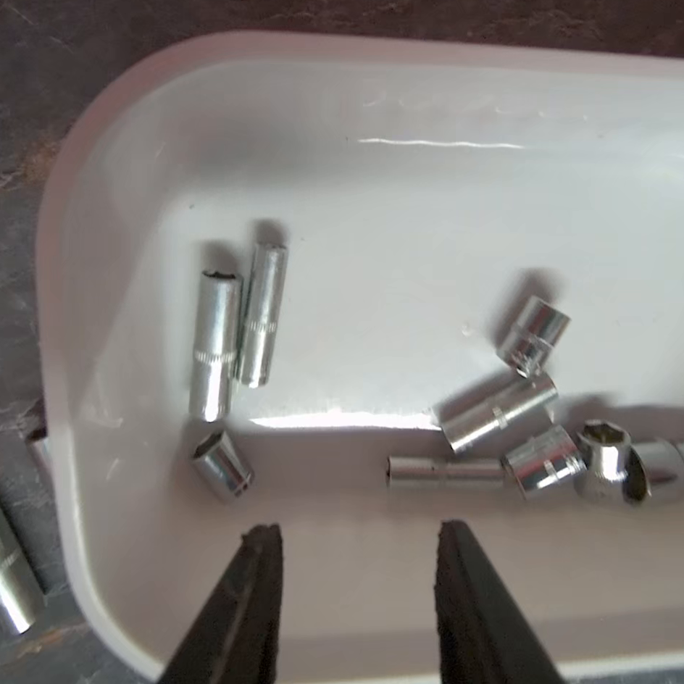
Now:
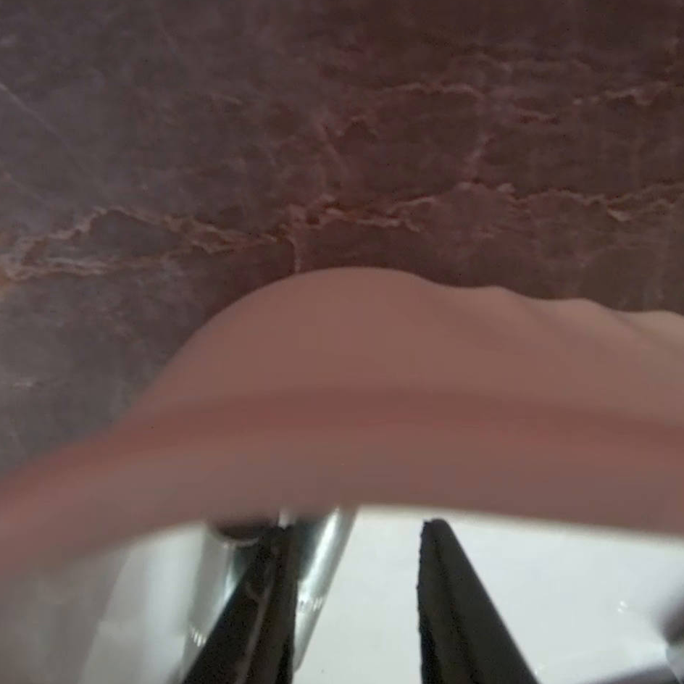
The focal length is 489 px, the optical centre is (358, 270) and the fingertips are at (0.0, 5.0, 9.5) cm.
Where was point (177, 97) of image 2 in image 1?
[153, 35]
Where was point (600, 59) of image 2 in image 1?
out of view
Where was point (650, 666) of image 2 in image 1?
[496, 370]
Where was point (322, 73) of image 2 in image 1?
[229, 14]
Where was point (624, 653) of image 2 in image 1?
[475, 363]
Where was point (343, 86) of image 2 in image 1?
[241, 20]
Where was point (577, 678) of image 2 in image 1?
[449, 390]
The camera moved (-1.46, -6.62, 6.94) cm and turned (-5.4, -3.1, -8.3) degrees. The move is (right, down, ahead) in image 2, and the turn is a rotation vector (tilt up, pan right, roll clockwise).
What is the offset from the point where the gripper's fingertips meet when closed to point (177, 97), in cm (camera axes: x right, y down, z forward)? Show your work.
In image 1: (153, 35)
Lens distortion: small, but non-square pixels can throw off triangulation
Depth ≈ 8.4 cm
Right of the camera ≈ -3.1 cm
Down from the camera ≈ -2.8 cm
Offset = (right, down, depth) - fingertips = (-3.1, -2.8, 8.4) - (0.0, 5.0, 9.5) = (-3.1, -7.8, -1.1) cm
Between the fingers? no
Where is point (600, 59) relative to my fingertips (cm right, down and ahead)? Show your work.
In image 1: out of view, so can't triangulate
Depth ≈ 8.3 cm
Right of the camera ≈ 4.1 cm
Down from the camera ≈ -3.4 cm
Offset = (right, down, depth) - fingertips = (4.1, -3.4, 8.3) - (0.0, 5.0, 9.5) = (4.1, -8.4, -1.2) cm
Between the fingers? no
